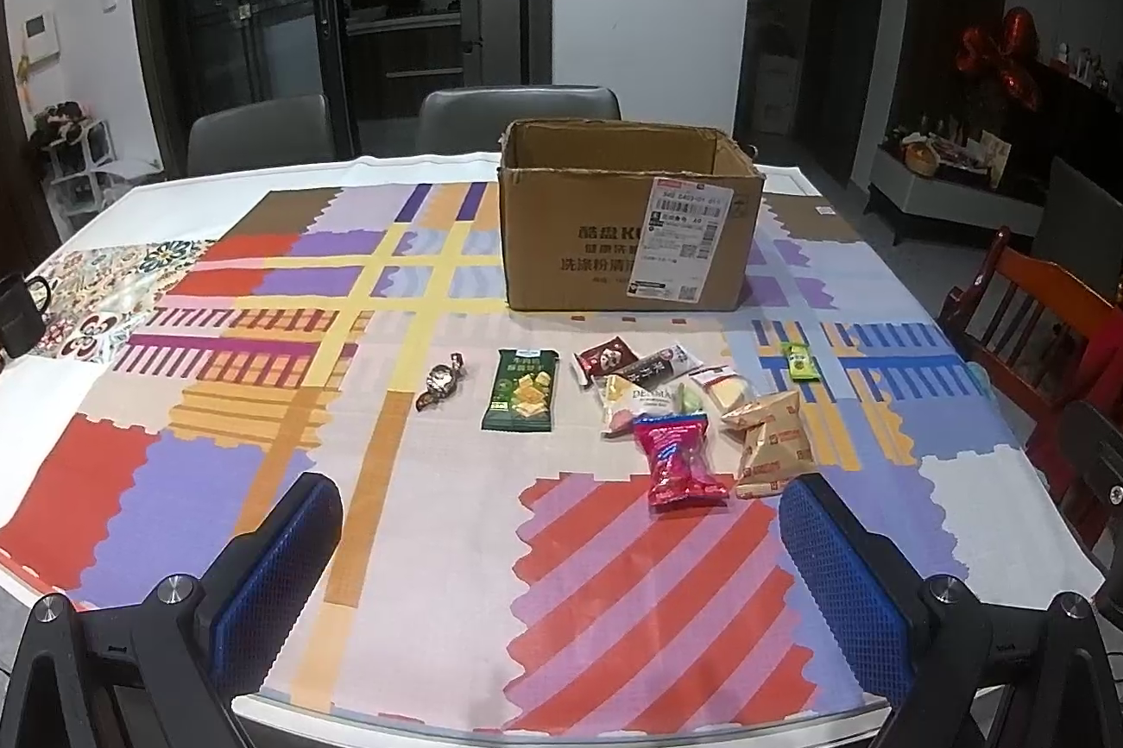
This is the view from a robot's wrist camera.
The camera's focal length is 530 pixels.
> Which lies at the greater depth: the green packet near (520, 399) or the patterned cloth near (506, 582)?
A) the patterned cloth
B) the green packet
B) the green packet
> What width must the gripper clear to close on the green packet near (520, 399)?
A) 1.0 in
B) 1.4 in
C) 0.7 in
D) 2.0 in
D) 2.0 in
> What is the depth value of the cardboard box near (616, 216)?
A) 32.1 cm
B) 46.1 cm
B) 46.1 cm
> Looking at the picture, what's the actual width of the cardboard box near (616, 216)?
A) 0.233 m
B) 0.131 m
A) 0.233 m
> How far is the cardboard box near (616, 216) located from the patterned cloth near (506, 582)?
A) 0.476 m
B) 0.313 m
B) 0.313 m
